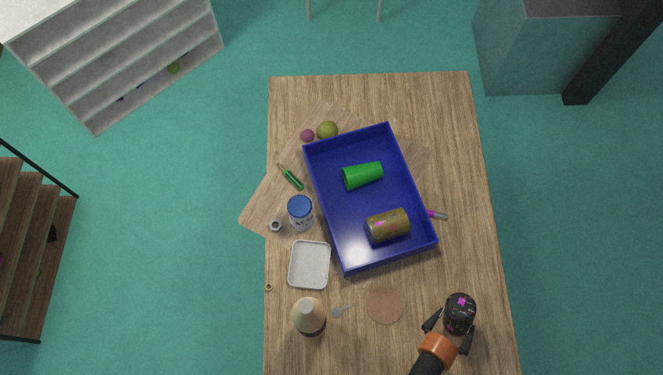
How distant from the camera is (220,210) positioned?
216.8 cm

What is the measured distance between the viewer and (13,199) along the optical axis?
1890mm

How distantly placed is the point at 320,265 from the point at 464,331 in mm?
401

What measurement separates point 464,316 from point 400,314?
0.620ft

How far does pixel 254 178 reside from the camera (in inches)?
87.74

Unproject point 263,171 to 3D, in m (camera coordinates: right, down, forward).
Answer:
(-0.321, -0.076, 2.242)

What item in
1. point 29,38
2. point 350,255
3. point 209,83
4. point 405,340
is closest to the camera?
point 405,340

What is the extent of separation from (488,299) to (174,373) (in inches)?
51.75

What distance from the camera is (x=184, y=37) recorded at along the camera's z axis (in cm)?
236.4

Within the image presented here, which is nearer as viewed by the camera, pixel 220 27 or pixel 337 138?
pixel 337 138

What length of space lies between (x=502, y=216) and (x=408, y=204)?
3.232 feet

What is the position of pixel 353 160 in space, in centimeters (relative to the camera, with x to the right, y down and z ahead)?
(6.4, -8.0, 139.8)

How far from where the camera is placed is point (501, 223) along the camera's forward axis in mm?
2138

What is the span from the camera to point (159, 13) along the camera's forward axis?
6.789ft

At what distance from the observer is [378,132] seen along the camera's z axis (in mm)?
1404

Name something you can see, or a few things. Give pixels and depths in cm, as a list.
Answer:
- can [300, 212]: 120.9 cm
- bottle [309, 317]: 99.3 cm
- jar [459, 314]: 109.3 cm
- screwdriver [292, 177]: 135.8 cm

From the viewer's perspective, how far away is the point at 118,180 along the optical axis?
2.228 m
